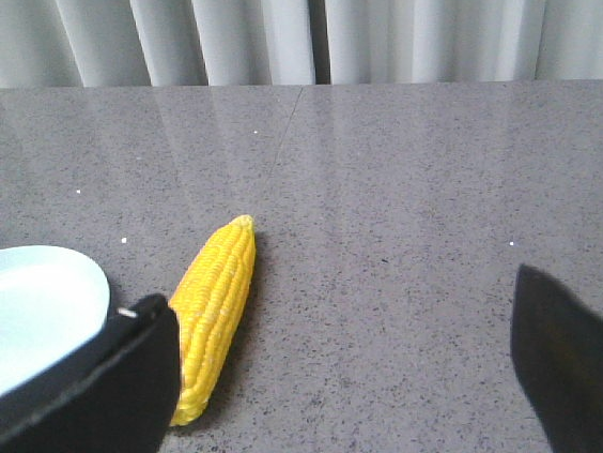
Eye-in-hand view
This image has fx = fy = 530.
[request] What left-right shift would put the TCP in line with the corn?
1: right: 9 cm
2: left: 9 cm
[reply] 2
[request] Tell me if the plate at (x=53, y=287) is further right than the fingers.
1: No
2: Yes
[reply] 1
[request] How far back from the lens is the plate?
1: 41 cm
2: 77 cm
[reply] 1
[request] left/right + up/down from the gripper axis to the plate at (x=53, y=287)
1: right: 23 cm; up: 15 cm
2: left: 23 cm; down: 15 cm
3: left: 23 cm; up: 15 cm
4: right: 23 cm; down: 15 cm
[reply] 2
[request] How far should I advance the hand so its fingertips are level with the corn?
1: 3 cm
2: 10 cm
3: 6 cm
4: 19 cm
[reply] 4
